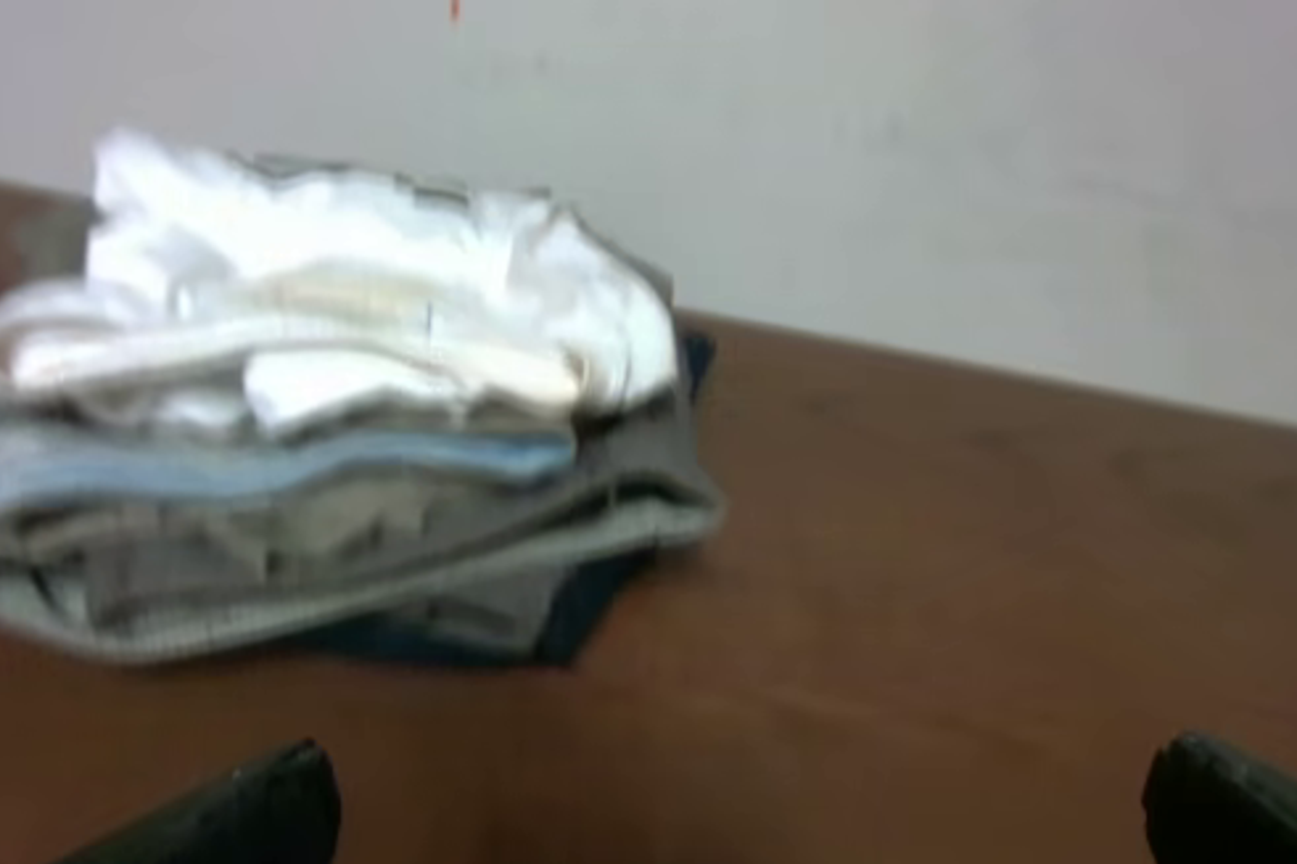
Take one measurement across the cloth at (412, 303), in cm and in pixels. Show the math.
Actual span ≈ 20.9 cm
Opposite edges: (85, 276), (667, 324)
Span in pixels = √((667 − 85)² + (324 − 276)²) = 584 px
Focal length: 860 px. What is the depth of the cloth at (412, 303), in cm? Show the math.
Distance = focal length × actual span / span in pixels = 860 × 20.9 / 584 = 30.8 cm
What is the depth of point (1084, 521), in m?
0.490
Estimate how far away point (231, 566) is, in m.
0.258
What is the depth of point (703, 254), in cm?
59.3
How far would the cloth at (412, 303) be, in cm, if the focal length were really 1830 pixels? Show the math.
Distance = focal length × actual span / span in pixels = 1830 × 20.9 / 584 = 65.5 cm
